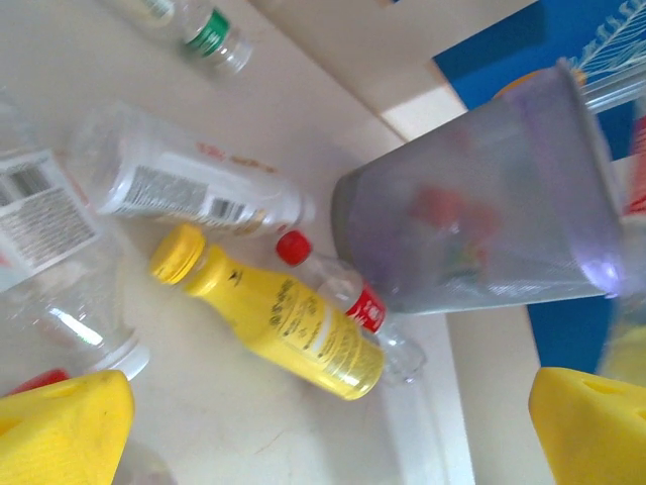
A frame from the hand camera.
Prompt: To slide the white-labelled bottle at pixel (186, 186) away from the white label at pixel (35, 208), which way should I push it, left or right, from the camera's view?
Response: Right

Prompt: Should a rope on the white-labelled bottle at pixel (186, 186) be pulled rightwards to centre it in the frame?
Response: Yes

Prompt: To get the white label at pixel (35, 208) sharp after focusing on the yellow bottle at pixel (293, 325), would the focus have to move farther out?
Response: No

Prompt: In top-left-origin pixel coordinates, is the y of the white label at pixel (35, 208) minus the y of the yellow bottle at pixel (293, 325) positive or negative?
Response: Negative

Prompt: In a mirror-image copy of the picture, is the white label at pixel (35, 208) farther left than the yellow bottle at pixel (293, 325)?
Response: No

